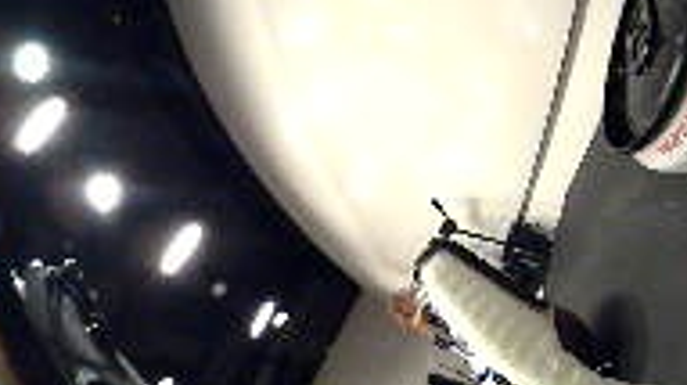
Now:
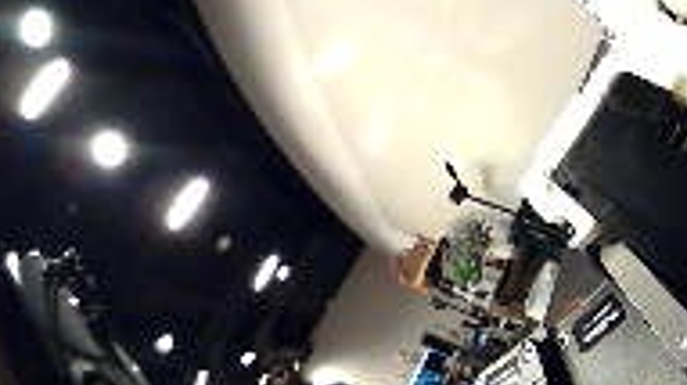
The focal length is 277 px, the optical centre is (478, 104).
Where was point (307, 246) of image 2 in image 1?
[302, 292]
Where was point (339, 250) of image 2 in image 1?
[335, 294]
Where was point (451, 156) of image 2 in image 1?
[437, 191]
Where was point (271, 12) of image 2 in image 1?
[260, 59]
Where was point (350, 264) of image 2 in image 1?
[348, 308]
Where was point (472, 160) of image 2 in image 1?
[458, 193]
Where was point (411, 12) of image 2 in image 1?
[392, 58]
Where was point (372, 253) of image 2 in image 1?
[368, 295]
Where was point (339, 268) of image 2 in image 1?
[337, 312]
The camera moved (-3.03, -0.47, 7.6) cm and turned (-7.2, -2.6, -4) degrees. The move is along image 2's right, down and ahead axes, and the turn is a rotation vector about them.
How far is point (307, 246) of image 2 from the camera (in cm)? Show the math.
In image 1: (302, 292)
Lens distortion: too large to triangulate
Depth by eye: about 428.4 cm
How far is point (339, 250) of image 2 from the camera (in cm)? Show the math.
In image 1: (335, 294)
Lens distortion: too large to triangulate
Depth by eye: about 502.8 cm
